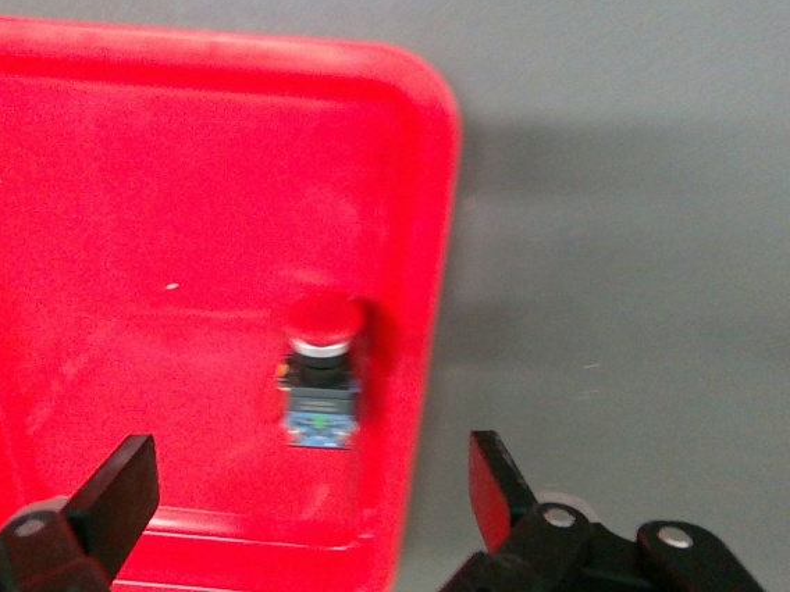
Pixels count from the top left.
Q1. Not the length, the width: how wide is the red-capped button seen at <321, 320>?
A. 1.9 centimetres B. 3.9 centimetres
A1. B

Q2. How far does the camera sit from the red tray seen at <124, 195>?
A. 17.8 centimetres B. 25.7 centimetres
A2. B

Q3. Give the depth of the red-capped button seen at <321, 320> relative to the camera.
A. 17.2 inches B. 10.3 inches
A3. B

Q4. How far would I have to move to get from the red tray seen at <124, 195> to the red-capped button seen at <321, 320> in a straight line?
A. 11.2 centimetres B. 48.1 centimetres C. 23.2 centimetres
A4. A

